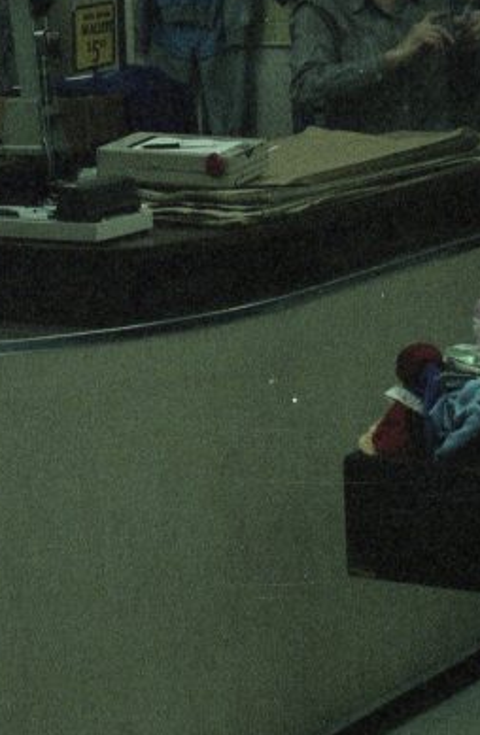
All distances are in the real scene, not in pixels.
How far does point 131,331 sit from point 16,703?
2.01 ft

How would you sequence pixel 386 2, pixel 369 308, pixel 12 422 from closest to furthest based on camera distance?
pixel 12 422
pixel 369 308
pixel 386 2

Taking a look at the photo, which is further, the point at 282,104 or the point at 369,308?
the point at 282,104

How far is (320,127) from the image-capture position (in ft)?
15.8

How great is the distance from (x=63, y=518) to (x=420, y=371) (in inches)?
29.1

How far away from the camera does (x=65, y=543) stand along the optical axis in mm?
3494

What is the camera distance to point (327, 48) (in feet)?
16.9

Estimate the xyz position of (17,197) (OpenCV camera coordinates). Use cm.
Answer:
(-45, -35, 449)

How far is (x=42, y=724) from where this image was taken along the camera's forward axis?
3.52m

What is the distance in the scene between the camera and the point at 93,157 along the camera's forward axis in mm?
5432

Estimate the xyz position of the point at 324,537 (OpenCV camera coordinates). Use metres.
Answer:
(0.15, 0.30, 3.92)

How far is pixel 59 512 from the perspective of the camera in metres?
3.48

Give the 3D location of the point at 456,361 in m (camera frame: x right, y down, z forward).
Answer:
(0.30, -0.01, 3.05)

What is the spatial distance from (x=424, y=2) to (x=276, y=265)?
1.63m

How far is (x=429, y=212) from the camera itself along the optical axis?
4.29 m

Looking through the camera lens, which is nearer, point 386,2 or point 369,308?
point 369,308

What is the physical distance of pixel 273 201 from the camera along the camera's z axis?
150 inches

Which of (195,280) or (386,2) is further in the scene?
(386,2)

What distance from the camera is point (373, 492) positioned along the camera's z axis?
2965mm

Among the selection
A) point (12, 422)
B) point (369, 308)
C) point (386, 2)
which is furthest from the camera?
point (386, 2)

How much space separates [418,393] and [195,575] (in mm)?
761

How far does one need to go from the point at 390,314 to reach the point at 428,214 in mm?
273

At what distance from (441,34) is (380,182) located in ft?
3.41
